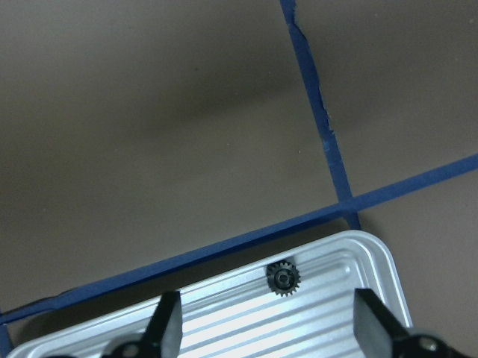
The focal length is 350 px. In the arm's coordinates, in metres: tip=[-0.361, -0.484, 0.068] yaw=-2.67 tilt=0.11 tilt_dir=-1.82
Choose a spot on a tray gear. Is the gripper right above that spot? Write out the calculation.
Tray gear: at (283, 278)
Spot straight below the gripper: (253, 269)
Error right in the image ≈ 0.019 m
Error up in the image ≈ -0.007 m
Image right, in the arm's axes = (cos(yaw), sin(yaw)) = (cos(-2.67), sin(-2.67)) = (-0.891, -0.454)
Image up, in the arm's axes = (-sin(yaw), cos(yaw)) = (0.454, -0.891)
Move = error right × image right + error up × image up = 0.019 × (-0.891, -0.454) + (-0.007) × (0.454, -0.891) = (-0.020, -0.002) m
Target = tip + move = (-0.361, -0.484) + (-0.020, -0.002) = (-0.381, -0.486) m
Length of the move = √((-0.020)² + (-0.002)²) = 0.02010 m
Lined up (within 0.02 m)? 0.02010 ≥ 0.02, so no
